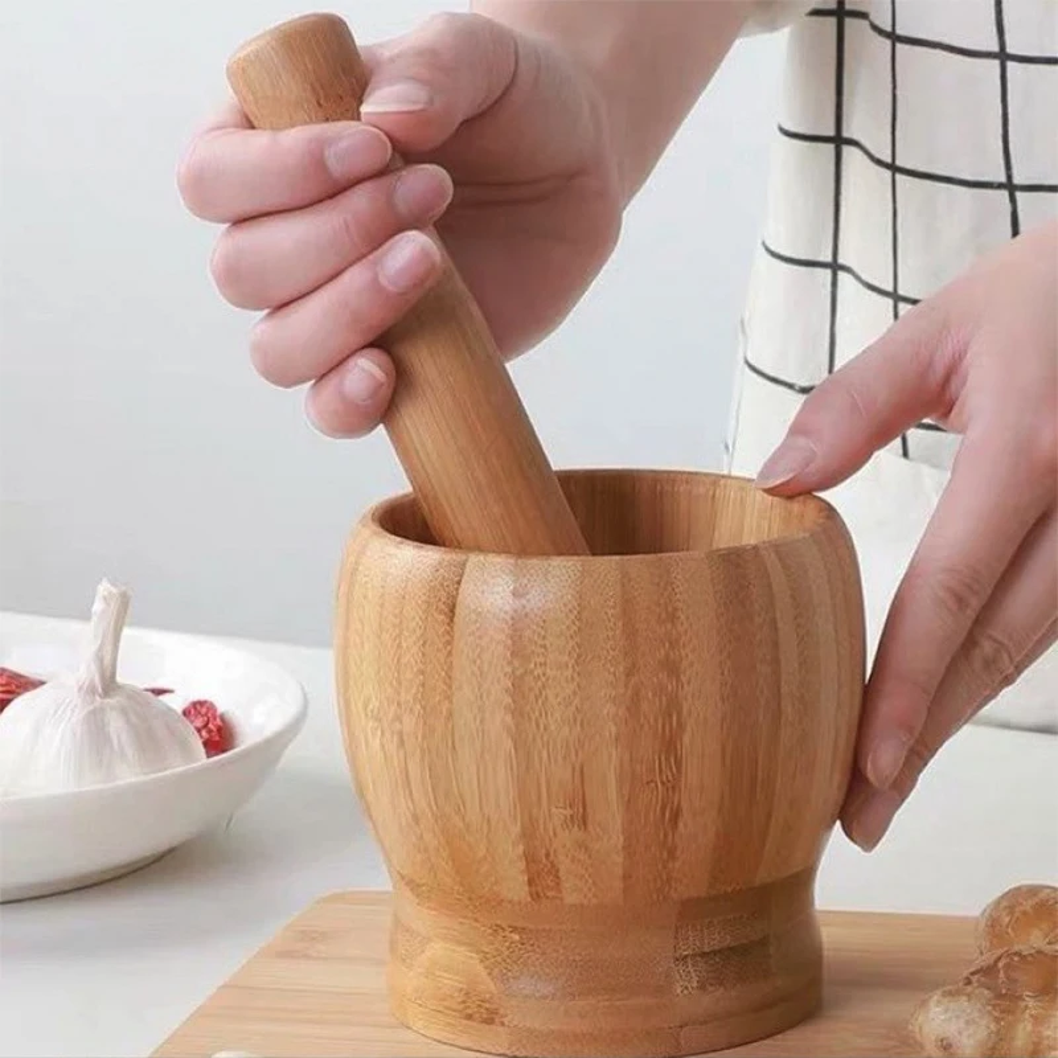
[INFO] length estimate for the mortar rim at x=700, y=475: 10.3cm
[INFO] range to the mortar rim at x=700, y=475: 74.6cm
